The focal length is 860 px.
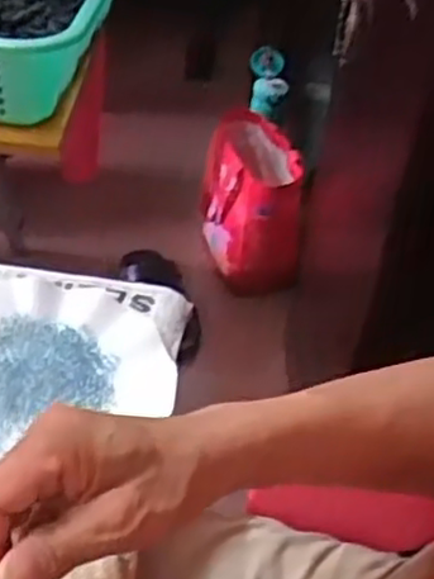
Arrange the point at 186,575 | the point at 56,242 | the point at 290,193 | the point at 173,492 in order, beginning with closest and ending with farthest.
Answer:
the point at 173,492 → the point at 186,575 → the point at 290,193 → the point at 56,242

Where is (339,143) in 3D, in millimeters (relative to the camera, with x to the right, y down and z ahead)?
(185, -220, 1305)

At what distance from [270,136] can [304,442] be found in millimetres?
1083

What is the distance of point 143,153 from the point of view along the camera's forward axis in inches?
79.75

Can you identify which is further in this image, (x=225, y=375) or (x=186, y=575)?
(x=225, y=375)

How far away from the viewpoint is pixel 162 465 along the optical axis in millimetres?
389

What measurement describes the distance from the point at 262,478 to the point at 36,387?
0.190 metres

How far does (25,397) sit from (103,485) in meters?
0.174

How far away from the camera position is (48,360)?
22.28 inches

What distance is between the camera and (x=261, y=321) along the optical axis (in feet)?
4.967

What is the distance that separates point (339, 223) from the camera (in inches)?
57.87

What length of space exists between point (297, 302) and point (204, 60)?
650mm

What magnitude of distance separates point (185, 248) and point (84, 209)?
225 millimetres

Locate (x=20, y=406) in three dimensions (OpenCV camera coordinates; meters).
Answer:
(-0.122, 0.073, 0.533)

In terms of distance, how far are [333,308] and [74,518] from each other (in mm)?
1234

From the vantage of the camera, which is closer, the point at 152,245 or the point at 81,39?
the point at 81,39

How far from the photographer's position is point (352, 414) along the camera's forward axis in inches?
17.34

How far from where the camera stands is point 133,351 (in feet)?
1.878

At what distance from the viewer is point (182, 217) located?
1657 millimetres

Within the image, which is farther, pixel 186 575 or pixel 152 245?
pixel 152 245

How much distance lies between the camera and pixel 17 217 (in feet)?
4.955

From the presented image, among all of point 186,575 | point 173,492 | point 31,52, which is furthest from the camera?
point 31,52

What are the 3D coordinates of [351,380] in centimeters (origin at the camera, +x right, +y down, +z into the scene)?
(7.1, 4.8, 45.8)
